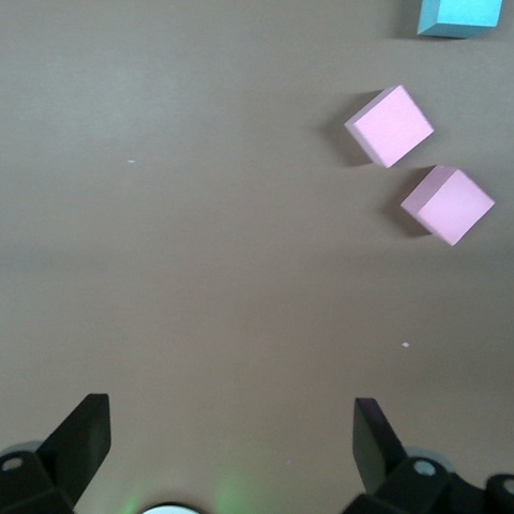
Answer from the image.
**Looking at the wrist camera feed, what's the up/down separation between the pink block at pixel [391, 125] and the gripper's pointing line in cm?**
18.0 cm up

**Would you need to slide right to line up with the pink block at pixel [391, 125]?**
yes

**what's the forward distance to the blue block at pixel [446, 18] from the fingertips along the approach axis
Use cm.**
26.4 cm

**teleop check: sideways distance from claw to the blue block at pixel [446, 18] in cm?**
19.4 cm right

**Is the gripper going to be short of the pink block at pixel [391, 125] even after moving 60 cm in the direction it points?**
no

